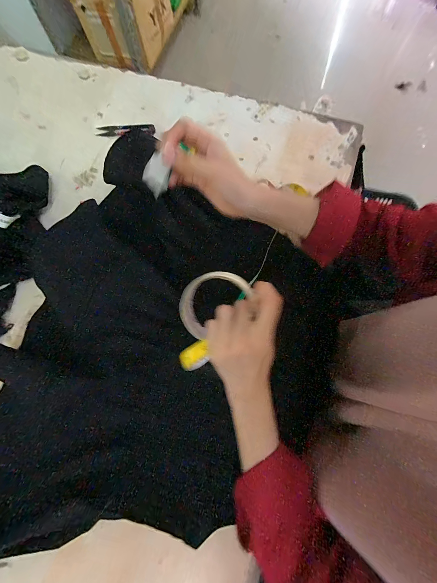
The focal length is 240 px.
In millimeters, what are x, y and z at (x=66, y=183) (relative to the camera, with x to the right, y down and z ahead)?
(-280, -199, 447)

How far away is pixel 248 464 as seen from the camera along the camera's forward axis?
274mm

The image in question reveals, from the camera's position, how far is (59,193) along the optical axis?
0.441 m

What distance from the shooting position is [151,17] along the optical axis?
1.185 metres

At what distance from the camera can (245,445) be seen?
27.8 centimetres

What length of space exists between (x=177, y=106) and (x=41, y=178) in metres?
0.298

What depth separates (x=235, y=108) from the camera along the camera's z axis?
488 mm

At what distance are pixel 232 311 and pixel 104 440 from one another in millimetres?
251

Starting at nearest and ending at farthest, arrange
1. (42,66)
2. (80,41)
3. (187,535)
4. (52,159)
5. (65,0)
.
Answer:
(187,535) < (52,159) < (42,66) < (65,0) < (80,41)

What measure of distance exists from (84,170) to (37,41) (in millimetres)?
1538

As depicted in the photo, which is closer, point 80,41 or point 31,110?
point 31,110

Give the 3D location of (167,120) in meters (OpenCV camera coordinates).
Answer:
(-0.101, -0.340, 0.484)

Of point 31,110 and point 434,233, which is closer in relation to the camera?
point 434,233

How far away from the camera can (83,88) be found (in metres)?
0.505

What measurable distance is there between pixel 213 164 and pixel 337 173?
0.282 meters

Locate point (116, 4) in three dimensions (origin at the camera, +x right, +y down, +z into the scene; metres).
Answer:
(-0.447, -1.254, 1.061)

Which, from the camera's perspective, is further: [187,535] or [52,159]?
[52,159]

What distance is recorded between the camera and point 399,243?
311 millimetres

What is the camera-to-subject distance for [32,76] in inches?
20.31

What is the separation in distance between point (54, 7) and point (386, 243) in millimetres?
1804

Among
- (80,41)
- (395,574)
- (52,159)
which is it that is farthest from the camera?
(80,41)

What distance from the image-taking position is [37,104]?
1.642 ft

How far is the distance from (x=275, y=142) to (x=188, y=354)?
419 millimetres
